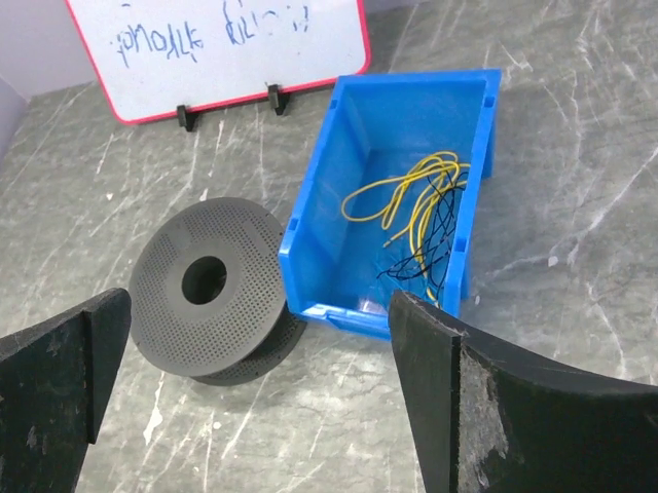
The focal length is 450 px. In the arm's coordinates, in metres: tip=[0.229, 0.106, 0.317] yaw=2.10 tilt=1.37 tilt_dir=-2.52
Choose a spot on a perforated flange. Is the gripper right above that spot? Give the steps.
Perforated flange: pixel (247, 374)
Spot straight below the gripper: (399, 411)
Gap right in the image ≈ -0.155 m
Gap up in the image ≈ 0.044 m
Image right, in the arm's axes = (cos(yaw), sin(yaw)) = (cos(2.10), sin(2.10)) = (-0.505, 0.863)
Image up, in the arm's axes = (-sin(yaw), cos(yaw)) = (-0.863, -0.505)
Move = gap right × image right + gap up × image up = -0.155 × (-0.505, 0.863) + 0.044 × (-0.863, -0.505) = (0.040, -0.156) m
New position = tip + move = (0.229, 0.106) + (0.040, -0.156) = (0.269, -0.050) m
Distance to move = √(0.040² + (-0.156)²) = 0.161 m
Lined up (within 0.02 m)? 0.161 ≥ 0.02, so no
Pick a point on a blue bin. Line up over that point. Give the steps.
Blue bin: pixel (402, 117)
Spot straight below the gripper: (399, 411)
Gap right in the image ≈ 0.046 m
Gap up in the image ≈ 0.280 m
Image right, in the arm's axes = (cos(yaw), sin(yaw)) = (cos(2.10), sin(2.10)) = (-0.505, 0.863)
Image up, in the arm's axes = (-sin(yaw), cos(yaw)) = (-0.863, -0.505)
Move = gap right × image right + gap up × image up = 0.046 × (-0.505, 0.863) + 0.280 × (-0.863, -0.505) = (-0.265, -0.102) m
New position = tip + move = (0.229, 0.106) + (-0.265, -0.102) = (-0.036, 0.004) m
Distance to move = √((-0.265)² + (-0.102)²) = 0.284 m
Lined up before moving (within 0.02 m)? 0.284 ≥ 0.02, so no
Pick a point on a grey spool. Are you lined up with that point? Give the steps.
Grey spool: pixel (198, 267)
Spot straight below the gripper: (399, 411)
Gap right in the image ≈ -0.192 m
Gap up in the image ≈ 0.152 m
Image right, in the arm's axes = (cos(yaw), sin(yaw)) = (cos(2.10), sin(2.10)) = (-0.505, 0.863)
Image up, in the arm's axes = (-sin(yaw), cos(yaw)) = (-0.863, -0.505)
Move = gap right × image right + gap up × image up = -0.192 × (-0.505, 0.863) + 0.152 × (-0.863, -0.505) = (-0.034, -0.242) m
New position = tip + move = (0.229, 0.106) + (-0.034, -0.242) = (0.195, -0.136) m
Distance to move = √((-0.034)² + (-0.242)²) = 0.244 m
Lined up (within 0.02 m)? 0.244 ≥ 0.02, so no
